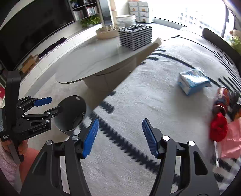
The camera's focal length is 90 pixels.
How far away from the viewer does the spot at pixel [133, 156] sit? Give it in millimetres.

Somewhere near 176 millimetres.

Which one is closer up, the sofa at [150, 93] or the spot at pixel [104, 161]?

Going with the spot at pixel [104, 161].

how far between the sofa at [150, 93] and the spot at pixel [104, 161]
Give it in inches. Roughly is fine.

Just about 9 inches.

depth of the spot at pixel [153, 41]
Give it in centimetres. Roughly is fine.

Roughly 50 centimetres.

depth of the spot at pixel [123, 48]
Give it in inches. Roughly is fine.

It's 19 inches away.

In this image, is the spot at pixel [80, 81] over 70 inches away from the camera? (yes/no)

no

